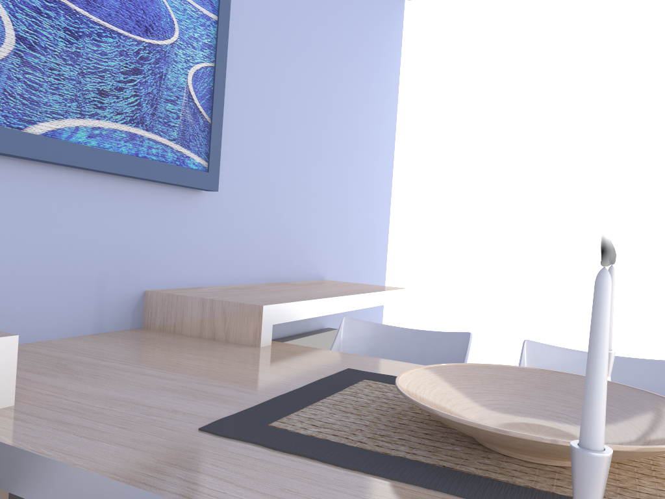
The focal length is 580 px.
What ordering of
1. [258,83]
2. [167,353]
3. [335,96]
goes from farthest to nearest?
[335,96] → [258,83] → [167,353]

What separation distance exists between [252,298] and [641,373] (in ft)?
3.80

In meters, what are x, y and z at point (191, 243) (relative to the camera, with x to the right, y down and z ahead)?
(-0.51, -0.02, 2.08)

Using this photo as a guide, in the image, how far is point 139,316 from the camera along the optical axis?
6.13ft

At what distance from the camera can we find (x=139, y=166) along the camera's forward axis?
5.68 feet

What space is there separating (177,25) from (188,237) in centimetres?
71

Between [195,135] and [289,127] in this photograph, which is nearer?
[195,135]

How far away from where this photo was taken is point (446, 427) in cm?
103

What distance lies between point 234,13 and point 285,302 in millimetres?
1166

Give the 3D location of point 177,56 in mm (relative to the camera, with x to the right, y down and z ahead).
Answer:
(-498, -621, 1850)

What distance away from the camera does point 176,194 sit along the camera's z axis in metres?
1.99

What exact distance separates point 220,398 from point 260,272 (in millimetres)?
1381

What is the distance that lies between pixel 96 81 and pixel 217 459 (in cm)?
118

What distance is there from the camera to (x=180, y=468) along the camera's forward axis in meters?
0.78

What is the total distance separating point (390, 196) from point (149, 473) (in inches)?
126

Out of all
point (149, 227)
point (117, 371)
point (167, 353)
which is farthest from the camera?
point (149, 227)

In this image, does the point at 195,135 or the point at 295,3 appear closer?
the point at 195,135

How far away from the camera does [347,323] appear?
76.8 inches

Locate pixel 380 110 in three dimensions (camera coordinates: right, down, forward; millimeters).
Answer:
(300, -860, 3572)

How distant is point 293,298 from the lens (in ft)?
6.40

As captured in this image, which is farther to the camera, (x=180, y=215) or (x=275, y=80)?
(x=275, y=80)

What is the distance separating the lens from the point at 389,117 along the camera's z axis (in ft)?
12.1

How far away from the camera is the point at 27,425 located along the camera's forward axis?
90 cm
